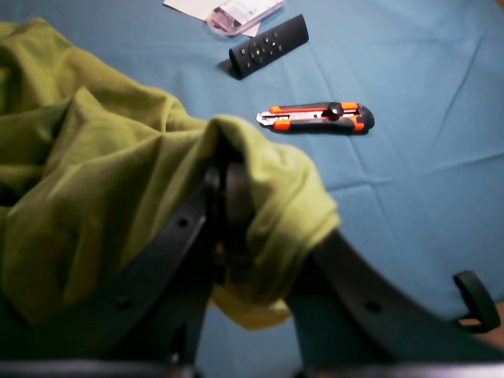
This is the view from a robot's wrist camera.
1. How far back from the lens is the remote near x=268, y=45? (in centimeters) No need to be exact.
About 44 cm.
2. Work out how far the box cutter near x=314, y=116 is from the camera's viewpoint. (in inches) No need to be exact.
About 16 in from the camera.
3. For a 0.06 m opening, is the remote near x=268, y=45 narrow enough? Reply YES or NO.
YES.
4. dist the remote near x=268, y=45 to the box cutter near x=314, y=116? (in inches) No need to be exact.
Straight line: 5 in.
